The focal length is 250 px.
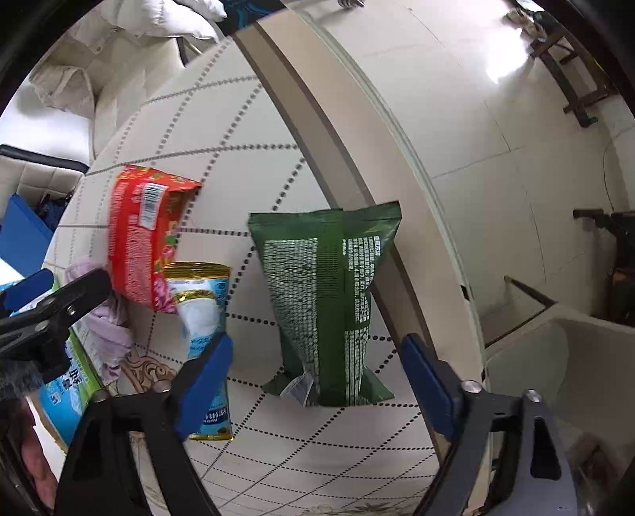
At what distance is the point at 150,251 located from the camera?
0.139 meters

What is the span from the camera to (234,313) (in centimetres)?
16.4

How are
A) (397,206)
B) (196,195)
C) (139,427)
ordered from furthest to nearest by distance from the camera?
(196,195), (397,206), (139,427)

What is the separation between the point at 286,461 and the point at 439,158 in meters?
0.961

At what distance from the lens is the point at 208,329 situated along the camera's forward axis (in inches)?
5.70

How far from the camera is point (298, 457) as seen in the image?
18.1 centimetres

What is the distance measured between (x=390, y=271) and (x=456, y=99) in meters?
1.025

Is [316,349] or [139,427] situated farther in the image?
[316,349]

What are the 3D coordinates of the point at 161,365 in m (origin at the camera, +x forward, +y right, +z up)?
(0.185, -0.153, -0.103)

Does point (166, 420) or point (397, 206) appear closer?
point (166, 420)

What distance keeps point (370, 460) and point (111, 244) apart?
0.301m

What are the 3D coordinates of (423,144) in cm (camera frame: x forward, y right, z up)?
(77.6, 39.2, 42.7)

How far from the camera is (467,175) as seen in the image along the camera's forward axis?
766 mm

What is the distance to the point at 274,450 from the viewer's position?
183 mm

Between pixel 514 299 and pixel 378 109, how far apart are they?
108.9 cm

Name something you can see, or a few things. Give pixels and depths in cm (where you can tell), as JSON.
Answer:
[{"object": "red snack bag", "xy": [147, 234], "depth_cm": 13.7}, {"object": "green bag", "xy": [330, 302]}, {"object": "light blue pouch", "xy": [202, 318], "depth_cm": 14.3}, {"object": "blue-green carton", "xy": [67, 381]}]

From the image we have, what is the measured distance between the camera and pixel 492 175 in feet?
2.459

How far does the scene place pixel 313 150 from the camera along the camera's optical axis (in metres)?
0.142
